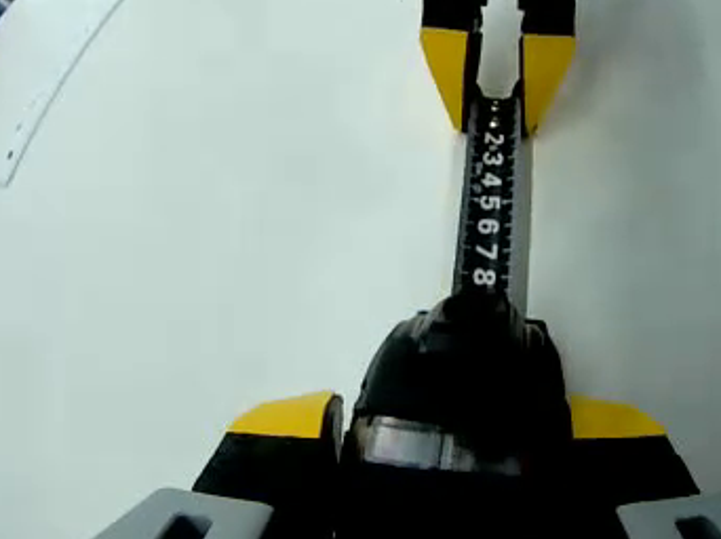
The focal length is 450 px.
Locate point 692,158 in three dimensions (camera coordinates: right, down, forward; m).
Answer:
(0.154, -0.047, 0.162)

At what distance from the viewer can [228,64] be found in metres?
0.272

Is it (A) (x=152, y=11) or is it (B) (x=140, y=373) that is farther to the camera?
(A) (x=152, y=11)

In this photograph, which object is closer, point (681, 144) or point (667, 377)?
point (667, 377)

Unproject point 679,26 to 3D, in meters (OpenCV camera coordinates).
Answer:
(0.186, -0.141, 0.185)

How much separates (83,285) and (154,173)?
85 mm

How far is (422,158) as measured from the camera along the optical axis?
204mm

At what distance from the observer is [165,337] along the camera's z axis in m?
0.213

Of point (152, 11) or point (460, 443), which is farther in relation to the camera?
point (152, 11)

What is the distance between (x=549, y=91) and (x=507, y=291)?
0.282 ft

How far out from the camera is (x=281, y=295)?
20.2 centimetres

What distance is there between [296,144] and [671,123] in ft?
0.640

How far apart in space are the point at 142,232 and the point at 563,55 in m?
0.239

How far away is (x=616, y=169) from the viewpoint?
0.568ft

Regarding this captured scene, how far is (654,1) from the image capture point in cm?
19.6

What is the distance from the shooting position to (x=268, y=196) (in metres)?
0.222

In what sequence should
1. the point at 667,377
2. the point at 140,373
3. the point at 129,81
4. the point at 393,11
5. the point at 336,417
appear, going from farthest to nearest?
1. the point at 129,81
2. the point at 393,11
3. the point at 140,373
4. the point at 667,377
5. the point at 336,417

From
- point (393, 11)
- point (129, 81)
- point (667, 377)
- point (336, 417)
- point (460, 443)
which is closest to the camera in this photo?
point (460, 443)

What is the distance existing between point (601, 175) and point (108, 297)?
0.271 m

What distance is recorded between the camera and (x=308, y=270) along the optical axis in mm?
202

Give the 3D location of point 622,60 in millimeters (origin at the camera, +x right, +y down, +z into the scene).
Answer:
(139, -111, 189)

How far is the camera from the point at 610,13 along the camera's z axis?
0.662ft

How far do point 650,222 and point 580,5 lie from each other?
0.492 ft
